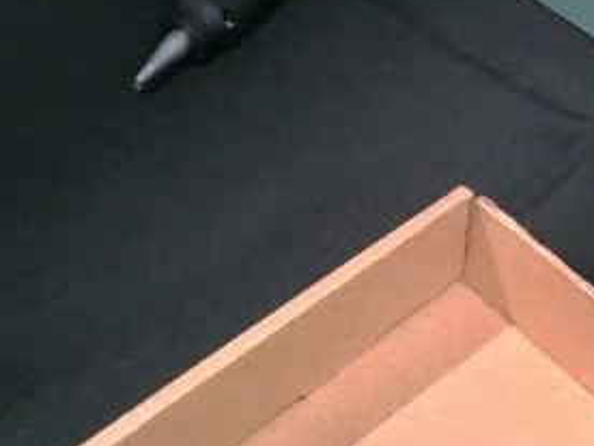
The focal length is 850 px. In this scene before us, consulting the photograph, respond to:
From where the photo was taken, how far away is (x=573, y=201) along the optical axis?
0.940 feet

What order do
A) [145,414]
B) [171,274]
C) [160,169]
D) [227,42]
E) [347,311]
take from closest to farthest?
[145,414] → [347,311] → [171,274] → [160,169] → [227,42]

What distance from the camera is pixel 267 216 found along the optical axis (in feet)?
0.95

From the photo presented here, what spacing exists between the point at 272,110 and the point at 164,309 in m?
0.09

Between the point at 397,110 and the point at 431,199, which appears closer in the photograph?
the point at 431,199

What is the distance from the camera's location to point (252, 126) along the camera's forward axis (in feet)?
1.04

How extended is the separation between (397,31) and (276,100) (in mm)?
61

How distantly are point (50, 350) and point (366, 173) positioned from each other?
4.61 inches

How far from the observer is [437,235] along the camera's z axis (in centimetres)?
24.1

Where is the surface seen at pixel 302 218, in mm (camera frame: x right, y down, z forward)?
(2, -1, 290)

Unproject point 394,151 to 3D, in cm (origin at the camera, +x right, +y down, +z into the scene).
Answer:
(3.5, -2.5, 30.5)

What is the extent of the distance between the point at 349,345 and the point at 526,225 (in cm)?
8.0

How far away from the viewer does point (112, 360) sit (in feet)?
0.85

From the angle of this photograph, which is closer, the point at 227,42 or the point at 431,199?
the point at 431,199

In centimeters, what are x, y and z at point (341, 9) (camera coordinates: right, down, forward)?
(1.9, -8.6, 35.5)

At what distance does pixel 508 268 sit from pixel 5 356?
0.15 meters

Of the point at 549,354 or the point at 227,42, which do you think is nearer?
the point at 549,354

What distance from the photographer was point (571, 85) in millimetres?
321

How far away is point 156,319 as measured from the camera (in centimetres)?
26.8

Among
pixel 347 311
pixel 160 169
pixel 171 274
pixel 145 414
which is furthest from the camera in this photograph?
pixel 160 169

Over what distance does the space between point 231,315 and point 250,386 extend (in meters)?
0.05

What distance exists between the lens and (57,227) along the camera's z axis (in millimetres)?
292

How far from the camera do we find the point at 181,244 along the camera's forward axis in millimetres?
285
